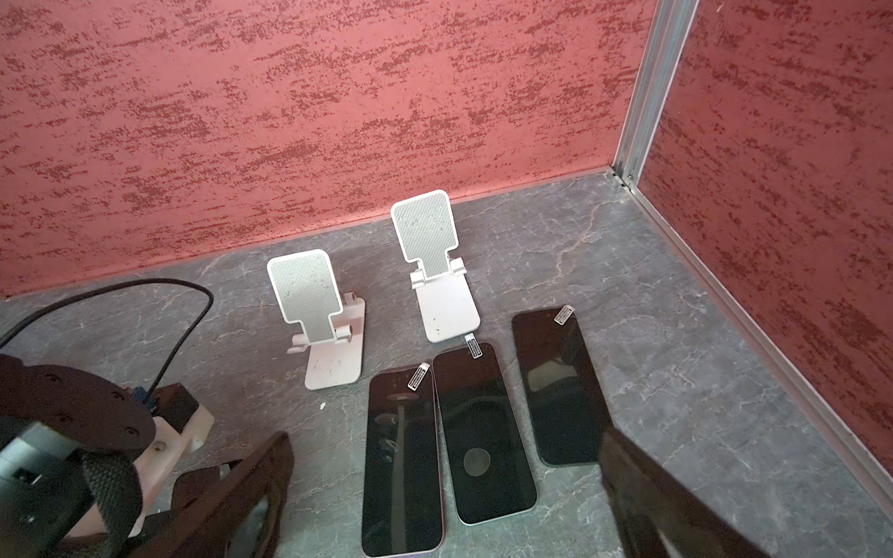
Query: To aim at the darker phone at 401,477, where should the TCP go, across and up or down?
Result: 3.7 cm to the left and 19.5 cm down
Query: Relative to the gripper's current aim, how far over and up or down is the dark phone at 494,487?
Result: 4.5 cm to the right and 18.8 cm down
Query: lateral offset of the cropped stand at 330,315 from the gripper fingers?
Result: 12.2 cm to the left
Query: How much approach distance remains between the fingertips and the cropped stand at 330,315?
Result: 22.3 cm
Query: Going 4.8 cm along the direction the fingers point: short of the dark phone at 494,487 still?
Result: yes
